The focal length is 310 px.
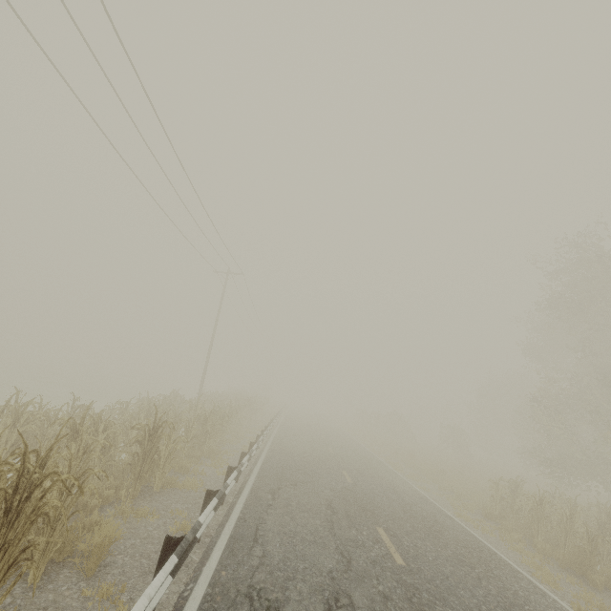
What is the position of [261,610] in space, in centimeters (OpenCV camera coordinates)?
(-61, 419, 420)

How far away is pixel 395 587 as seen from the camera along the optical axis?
538 cm

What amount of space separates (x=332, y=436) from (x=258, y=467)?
15.3 m

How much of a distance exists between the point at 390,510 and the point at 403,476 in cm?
753

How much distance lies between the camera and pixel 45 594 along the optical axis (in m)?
3.93

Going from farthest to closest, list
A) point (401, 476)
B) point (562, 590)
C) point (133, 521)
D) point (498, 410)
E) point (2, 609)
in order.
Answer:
point (498, 410), point (401, 476), point (562, 590), point (133, 521), point (2, 609)

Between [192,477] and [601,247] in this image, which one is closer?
[192,477]

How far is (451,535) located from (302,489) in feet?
14.7

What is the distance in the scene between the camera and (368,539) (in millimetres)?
7078

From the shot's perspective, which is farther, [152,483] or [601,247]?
[601,247]

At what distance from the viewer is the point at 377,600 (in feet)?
16.1

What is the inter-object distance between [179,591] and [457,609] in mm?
4579

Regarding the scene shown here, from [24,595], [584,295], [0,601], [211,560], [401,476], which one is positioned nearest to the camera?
[0,601]

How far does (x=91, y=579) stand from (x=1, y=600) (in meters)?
1.70

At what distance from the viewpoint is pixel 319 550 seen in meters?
6.12

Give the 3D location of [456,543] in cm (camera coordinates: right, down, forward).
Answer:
(409, 644, 827)

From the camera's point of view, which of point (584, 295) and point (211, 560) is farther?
point (584, 295)

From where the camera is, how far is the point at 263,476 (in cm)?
1038

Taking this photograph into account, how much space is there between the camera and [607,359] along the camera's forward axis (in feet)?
74.1

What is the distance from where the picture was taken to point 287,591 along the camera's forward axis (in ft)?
15.4

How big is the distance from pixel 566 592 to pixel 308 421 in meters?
28.4
